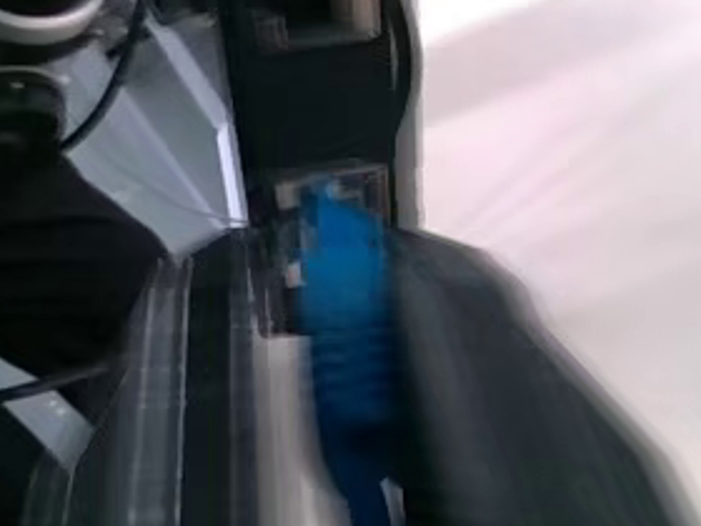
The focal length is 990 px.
How far off is the surface at (582, 186) from whoever took this picture?
1) 17.9 cm
2) 36.5 cm
Answer:
2
between the surface at (414, 241) and the surface at (191, 394) which is further from camera
1) the surface at (414, 241)
2) the surface at (191, 394)
Answer:
1
how far away is the surface at (264, 149) from the camera in this shot
1) 5.3 cm
2) 9.9 cm
Answer:
2
